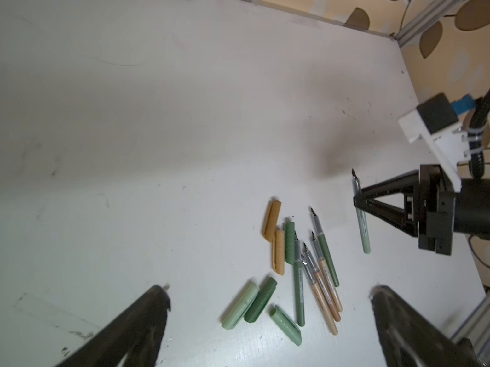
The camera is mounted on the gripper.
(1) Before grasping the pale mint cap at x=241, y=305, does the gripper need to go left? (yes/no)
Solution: Yes.
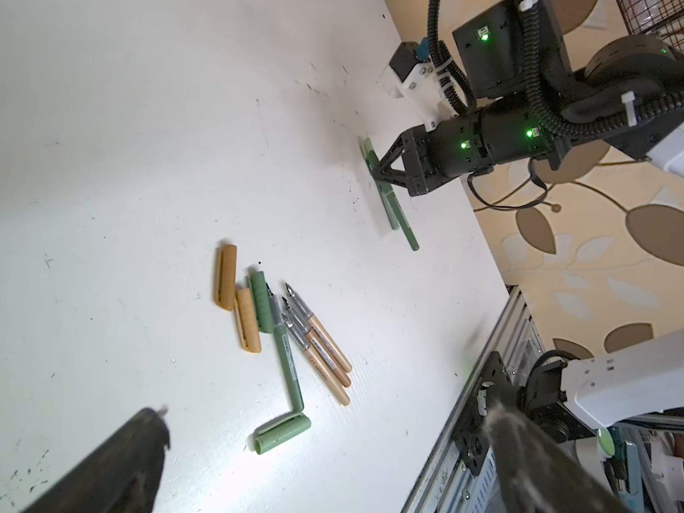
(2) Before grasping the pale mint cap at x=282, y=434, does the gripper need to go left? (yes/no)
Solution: Yes.
